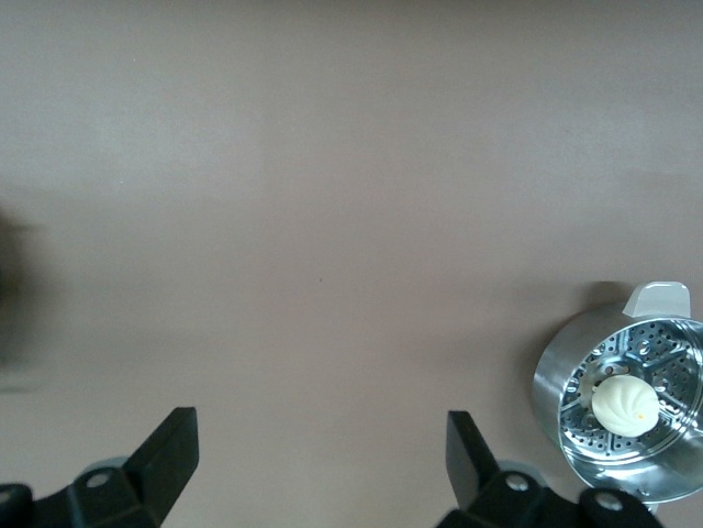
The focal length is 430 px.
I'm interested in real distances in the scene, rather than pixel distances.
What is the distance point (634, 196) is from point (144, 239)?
629 mm

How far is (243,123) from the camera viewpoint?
0.52m

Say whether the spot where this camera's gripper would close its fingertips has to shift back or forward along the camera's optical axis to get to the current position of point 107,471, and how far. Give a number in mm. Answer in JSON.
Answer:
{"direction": "back", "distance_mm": 51}

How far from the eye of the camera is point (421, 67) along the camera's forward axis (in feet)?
1.67

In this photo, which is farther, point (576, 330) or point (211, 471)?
point (211, 471)

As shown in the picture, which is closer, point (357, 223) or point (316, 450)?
point (357, 223)

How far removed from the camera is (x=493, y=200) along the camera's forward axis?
536mm

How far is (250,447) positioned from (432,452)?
0.26 metres

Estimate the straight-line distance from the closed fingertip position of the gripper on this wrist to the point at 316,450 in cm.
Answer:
47.8

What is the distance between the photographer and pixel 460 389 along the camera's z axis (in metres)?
0.58

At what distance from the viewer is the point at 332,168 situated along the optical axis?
0.53 m

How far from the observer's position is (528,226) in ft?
1.78

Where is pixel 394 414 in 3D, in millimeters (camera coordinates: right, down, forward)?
(56, 205, 586)

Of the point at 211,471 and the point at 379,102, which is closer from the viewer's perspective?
the point at 379,102

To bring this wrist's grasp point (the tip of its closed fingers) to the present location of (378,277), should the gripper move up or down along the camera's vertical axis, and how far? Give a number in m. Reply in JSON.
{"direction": "up", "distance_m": 0.044}

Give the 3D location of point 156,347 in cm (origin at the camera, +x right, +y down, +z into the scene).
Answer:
(-26.7, 11.0, 57.1)

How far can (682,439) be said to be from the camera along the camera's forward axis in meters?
0.56

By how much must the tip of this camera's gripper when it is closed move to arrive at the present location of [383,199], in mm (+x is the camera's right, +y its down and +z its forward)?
(48, -143, 373)

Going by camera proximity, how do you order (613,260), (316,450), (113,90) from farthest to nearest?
1. (316,450)
2. (613,260)
3. (113,90)

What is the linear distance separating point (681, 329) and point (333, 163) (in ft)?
1.61

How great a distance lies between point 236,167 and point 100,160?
0.17m

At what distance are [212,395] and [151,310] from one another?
14.2cm

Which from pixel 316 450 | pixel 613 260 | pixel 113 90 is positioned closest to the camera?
pixel 113 90

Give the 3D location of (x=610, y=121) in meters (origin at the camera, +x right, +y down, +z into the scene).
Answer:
(0.316, -0.178, 0.519)

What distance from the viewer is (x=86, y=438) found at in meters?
0.59

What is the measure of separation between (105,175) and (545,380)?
0.61 m

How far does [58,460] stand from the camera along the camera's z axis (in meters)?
0.60
